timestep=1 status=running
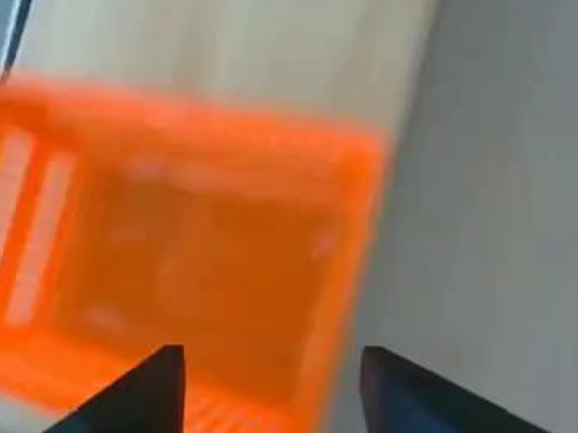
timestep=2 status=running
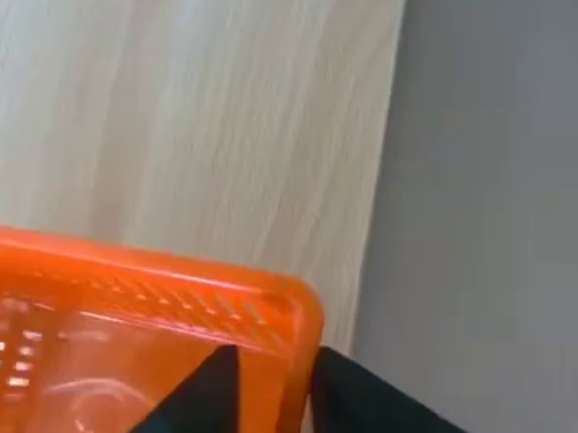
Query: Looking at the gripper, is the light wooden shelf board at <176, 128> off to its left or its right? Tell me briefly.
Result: Left!
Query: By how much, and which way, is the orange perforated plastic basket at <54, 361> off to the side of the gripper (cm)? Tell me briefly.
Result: About 7.3 centimetres left, I think.
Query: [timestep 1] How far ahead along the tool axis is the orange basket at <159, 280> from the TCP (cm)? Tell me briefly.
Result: Looks like 13.1 centimetres.
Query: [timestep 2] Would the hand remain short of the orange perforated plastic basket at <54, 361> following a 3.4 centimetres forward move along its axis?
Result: yes
